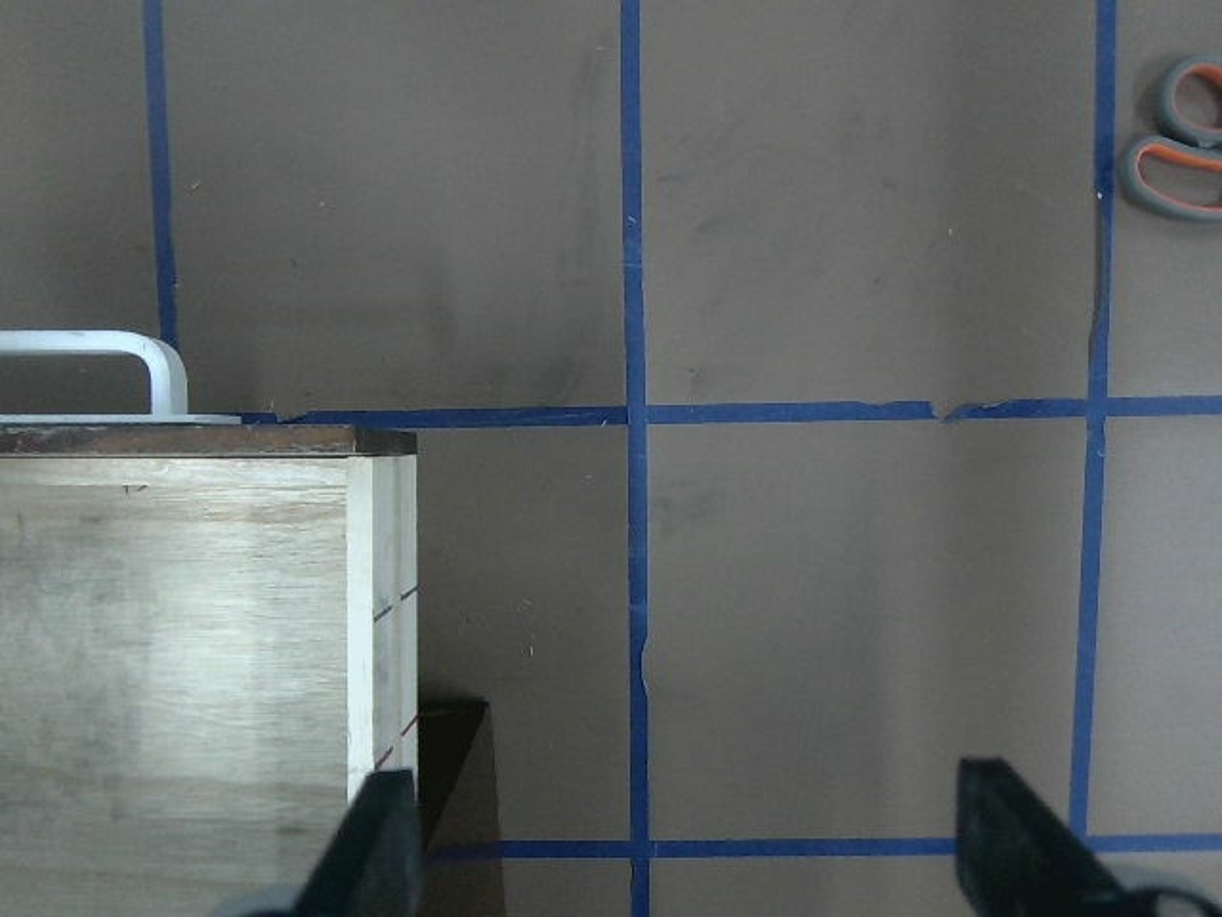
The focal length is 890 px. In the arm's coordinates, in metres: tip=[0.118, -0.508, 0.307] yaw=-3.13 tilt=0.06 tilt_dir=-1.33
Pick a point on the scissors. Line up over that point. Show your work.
Scissors: pixel (1190, 144)
Going straight down, the gripper lands at: (652, 546)
Gap right in the picture ≈ 0.269 m
Gap up in the picture ≈ 0.196 m
Picture right, in the arm's axes = (cos(yaw), sin(yaw)) = (cos(-3.13), sin(-3.13)) = (-1.000, -0.012)
Picture up, in the arm's axes = (-sin(yaw), cos(yaw)) = (0.012, -1.000)
Move = gap right · picture right + gap up · picture up = 0.269 · (-1.000, -0.012) + 0.196 · (0.012, -1.000) = (-0.267, -0.199) m
New position = tip + move = (0.118, -0.508) + (-0.267, -0.199) = (-0.149, -0.707) m
Distance to move = √((-0.267)² + (-0.199)²) = 0.333 m
Lined up before the move (within 0.02 m)? 0.333 ≥ 0.02, so no
